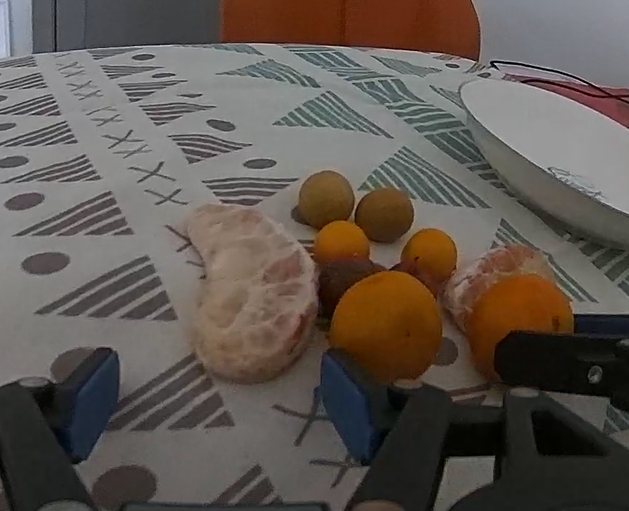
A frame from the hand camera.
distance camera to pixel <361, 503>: 6.6 cm
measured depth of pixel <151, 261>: 20.0 cm
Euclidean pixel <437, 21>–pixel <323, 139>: 61.3 cm
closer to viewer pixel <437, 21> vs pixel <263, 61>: pixel <263, 61>
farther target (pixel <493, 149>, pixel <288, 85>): pixel <288, 85>
